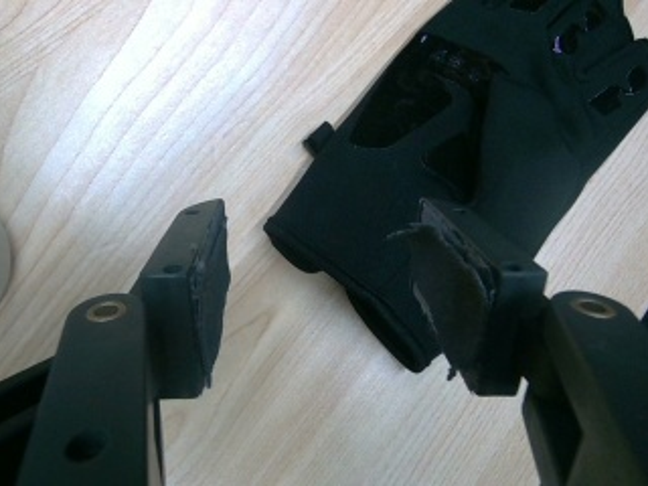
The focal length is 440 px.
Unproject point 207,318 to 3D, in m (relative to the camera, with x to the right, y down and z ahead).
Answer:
(-0.023, 0.015, 0.085)

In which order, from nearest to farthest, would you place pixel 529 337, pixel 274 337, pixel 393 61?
pixel 529 337 → pixel 274 337 → pixel 393 61

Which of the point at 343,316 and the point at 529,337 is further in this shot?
the point at 343,316

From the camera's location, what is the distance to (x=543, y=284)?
0.078m

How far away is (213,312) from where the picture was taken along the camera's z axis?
8.9 centimetres

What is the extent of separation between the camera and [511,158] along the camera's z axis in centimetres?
17.3

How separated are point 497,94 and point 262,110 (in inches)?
3.77

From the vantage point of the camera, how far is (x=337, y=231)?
6.29 inches

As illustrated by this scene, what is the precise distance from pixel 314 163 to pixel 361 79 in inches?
1.88

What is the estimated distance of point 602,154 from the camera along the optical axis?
0.202 metres

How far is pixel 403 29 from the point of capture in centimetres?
20.0

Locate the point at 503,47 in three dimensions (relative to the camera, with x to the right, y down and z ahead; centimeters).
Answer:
(7.7, -8.4, 19.4)

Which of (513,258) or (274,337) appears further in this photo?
(274,337)

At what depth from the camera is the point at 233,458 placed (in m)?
0.156

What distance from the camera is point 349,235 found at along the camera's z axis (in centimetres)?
15.9

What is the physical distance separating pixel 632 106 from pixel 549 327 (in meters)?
0.180

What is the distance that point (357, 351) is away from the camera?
0.171 metres

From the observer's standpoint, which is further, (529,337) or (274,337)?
(274,337)

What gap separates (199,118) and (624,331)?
0.512ft

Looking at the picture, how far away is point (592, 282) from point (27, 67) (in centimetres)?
24.9

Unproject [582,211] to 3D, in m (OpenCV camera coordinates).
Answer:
(0.112, -0.014, 0.200)

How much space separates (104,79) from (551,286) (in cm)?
20.3

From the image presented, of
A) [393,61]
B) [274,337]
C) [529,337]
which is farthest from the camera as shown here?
[393,61]
